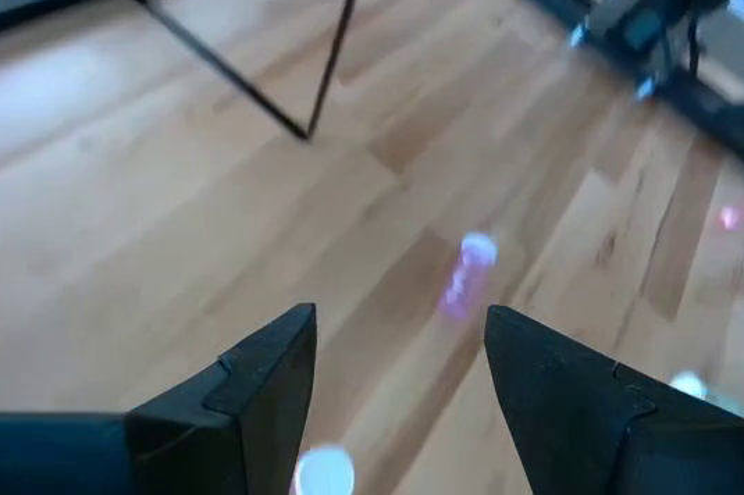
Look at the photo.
What would the camera-frame (x right, y up, z backward) coordinates of the pink bottle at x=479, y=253 be, in cm, if you shifted the origin to the gripper's fingertips?
Answer: 7.4, 1.5, -23.3
